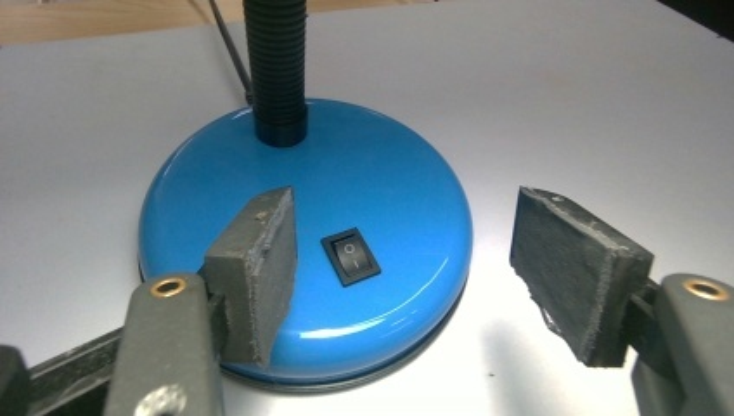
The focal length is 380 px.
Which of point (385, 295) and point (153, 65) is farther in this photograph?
point (153, 65)

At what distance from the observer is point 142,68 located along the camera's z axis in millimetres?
233

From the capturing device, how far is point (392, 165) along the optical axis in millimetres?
168

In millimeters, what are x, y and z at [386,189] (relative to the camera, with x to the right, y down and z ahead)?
(8, -8, 159)

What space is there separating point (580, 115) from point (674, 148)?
6.4 cm

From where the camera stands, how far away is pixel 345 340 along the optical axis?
12.2 cm

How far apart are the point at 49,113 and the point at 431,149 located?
0.203m

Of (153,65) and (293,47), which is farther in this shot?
(153,65)

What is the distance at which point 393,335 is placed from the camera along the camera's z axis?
127 millimetres

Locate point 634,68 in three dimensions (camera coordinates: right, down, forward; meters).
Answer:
(0.222, -0.116, 0.309)

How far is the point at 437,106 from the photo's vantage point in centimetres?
24.3

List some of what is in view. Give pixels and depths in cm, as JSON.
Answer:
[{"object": "black rocker switch", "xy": [350, 257], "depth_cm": 13.6}]

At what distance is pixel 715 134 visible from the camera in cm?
26.8

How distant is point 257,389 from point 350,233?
6.3 cm

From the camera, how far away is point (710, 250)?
0.195 meters

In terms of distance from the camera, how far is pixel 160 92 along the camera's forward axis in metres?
0.221
